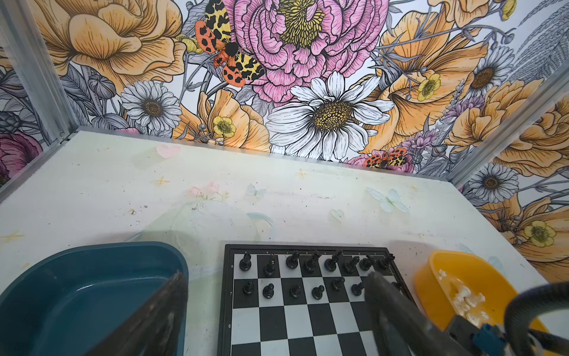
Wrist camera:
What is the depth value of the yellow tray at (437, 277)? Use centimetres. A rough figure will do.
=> That's 32 centimeters.
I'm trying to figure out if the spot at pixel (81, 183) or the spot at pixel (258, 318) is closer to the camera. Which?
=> Pretty sure it's the spot at pixel (258, 318).
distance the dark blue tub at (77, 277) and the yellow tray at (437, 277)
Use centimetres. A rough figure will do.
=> About 51 centimeters apart.
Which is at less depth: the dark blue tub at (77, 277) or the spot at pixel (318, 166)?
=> It's the dark blue tub at (77, 277).
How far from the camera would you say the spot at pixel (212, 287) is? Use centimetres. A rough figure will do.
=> Approximately 30 centimeters.
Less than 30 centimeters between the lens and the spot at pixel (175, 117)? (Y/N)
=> N
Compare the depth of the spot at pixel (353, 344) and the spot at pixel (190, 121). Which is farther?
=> That would be the spot at pixel (190, 121).
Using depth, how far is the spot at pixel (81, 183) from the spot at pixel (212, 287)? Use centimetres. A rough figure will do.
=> About 30 centimeters apart.
